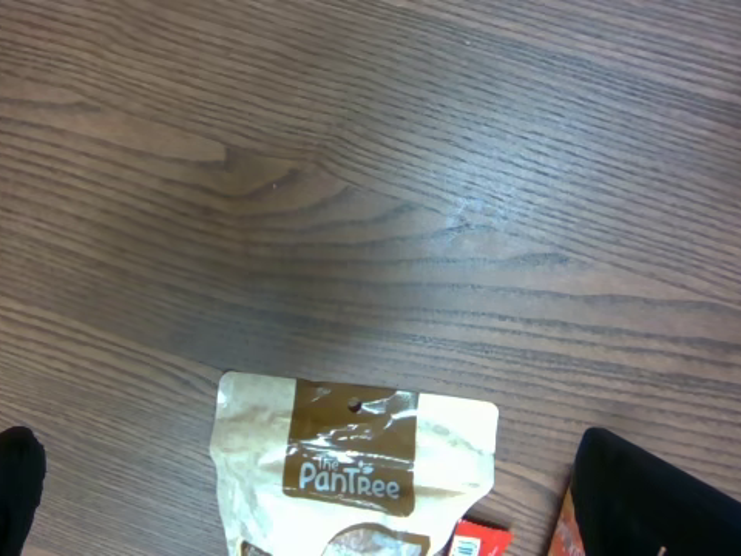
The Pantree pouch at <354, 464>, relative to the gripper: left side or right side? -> Confirmed: right.
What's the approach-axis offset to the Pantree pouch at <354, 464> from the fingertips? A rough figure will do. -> 13 cm.
